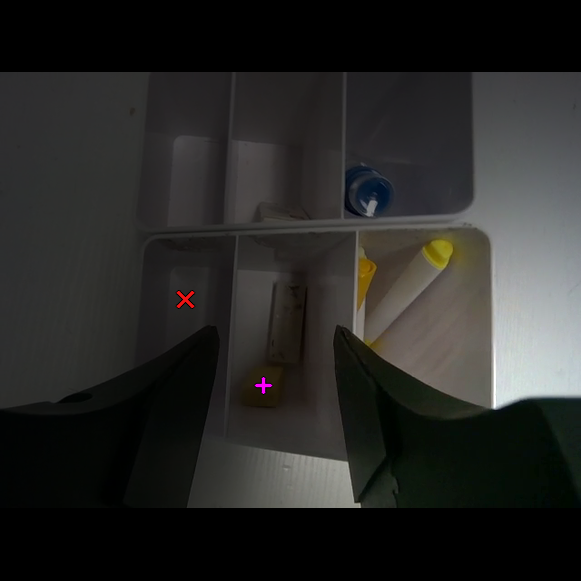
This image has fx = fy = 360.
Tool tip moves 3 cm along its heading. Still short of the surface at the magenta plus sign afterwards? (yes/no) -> No.
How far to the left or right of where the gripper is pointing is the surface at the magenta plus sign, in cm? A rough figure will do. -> It comes to 1 cm left.
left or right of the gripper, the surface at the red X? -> Left, I think.
